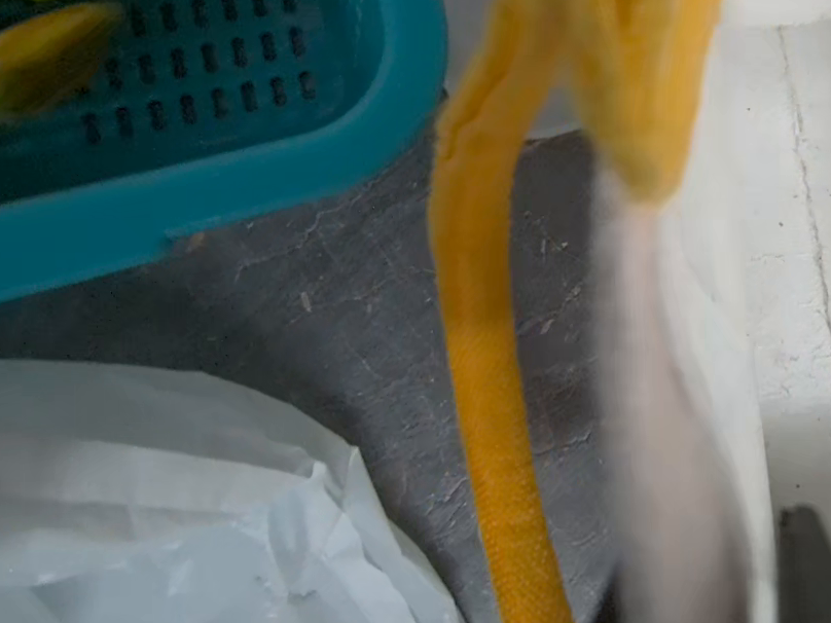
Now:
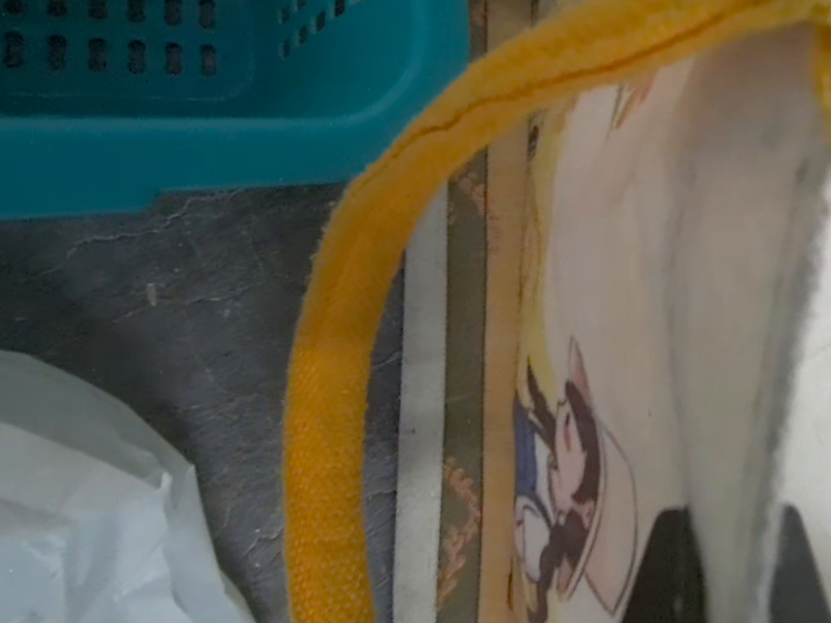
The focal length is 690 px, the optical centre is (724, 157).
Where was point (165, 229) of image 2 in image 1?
[304, 244]
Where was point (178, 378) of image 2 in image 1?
[341, 371]
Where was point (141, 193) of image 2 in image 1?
[150, 243]
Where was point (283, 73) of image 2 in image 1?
[356, 83]
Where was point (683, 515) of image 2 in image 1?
on the gripper
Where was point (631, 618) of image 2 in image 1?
on the gripper
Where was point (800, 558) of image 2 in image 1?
on the gripper
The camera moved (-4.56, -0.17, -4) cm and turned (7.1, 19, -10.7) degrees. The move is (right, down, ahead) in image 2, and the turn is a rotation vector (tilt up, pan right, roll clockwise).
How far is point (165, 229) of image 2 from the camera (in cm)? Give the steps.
Same point in image 1: (304, 244)
Lens distortion: small
Without the rotation = (304, 244) rotated by (-7.1, -19, 10.7) degrees = (-146, 242)
Disparity in x = -146 - 165 = -311 px
Pixels from centre = -146 - 724 = -870 px
Depth = (focal length · move right - pixels from centre · move ahead) / disparity = (690 · (-4.56) - (-870) · (-4)) / (-311) = (-3146.4 - 3480) / (-311) = -6626.4 / (-311) = 21.3 cm
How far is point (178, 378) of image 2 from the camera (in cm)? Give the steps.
Same point in image 1: (341, 371)
Lens distortion: small, but non-square pixels can throw off triangulation
Depth by eye ≈ 21.1 cm
